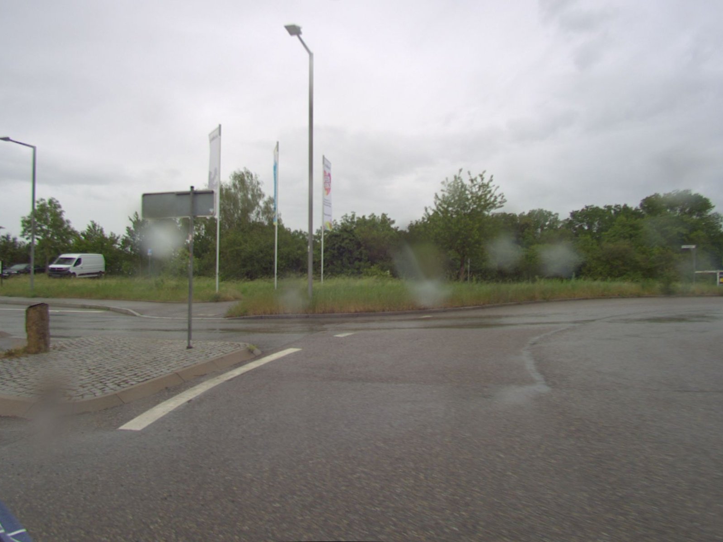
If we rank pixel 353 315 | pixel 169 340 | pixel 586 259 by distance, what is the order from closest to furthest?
pixel 169 340, pixel 353 315, pixel 586 259

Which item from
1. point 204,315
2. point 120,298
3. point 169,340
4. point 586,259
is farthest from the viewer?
point 586,259

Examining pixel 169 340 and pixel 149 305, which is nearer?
pixel 169 340

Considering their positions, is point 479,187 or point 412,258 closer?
point 479,187

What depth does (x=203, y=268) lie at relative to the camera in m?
54.8

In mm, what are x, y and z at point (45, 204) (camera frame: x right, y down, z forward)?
(-29847, -6105, 41019)

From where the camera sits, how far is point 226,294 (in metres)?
19.9

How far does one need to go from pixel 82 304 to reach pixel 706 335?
21.7 m

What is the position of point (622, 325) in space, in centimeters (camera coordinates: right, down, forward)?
(573, 117, 1028)

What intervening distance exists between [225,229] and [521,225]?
48102 millimetres

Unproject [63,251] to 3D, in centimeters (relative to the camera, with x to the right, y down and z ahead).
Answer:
(-3116, -199, 4558)

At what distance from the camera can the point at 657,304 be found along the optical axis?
15557 mm

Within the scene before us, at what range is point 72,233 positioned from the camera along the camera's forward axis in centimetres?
4241

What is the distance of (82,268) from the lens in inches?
1606

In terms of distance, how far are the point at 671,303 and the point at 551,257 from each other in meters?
39.2

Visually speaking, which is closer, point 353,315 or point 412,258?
point 353,315

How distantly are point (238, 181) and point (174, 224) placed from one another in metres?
23.5

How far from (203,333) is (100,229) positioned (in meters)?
45.1

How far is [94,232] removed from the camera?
4780 cm

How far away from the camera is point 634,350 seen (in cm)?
729

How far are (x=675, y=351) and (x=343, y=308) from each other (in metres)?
8.71

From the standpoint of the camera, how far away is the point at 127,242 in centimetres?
4570

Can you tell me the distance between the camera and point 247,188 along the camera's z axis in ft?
161
